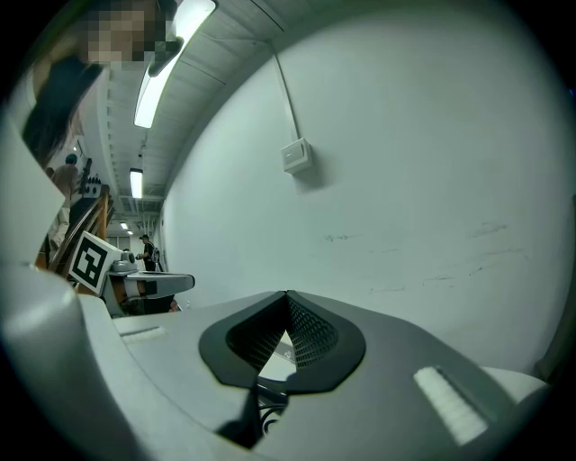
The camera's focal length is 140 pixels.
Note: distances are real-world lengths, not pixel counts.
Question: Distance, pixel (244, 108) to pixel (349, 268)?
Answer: Roughly 94 cm

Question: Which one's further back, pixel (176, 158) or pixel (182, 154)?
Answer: Pixel (176, 158)

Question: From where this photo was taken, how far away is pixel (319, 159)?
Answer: Roughly 38 cm

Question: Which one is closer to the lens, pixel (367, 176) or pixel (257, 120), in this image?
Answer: Pixel (367, 176)

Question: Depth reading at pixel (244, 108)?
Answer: Roughly 62 cm

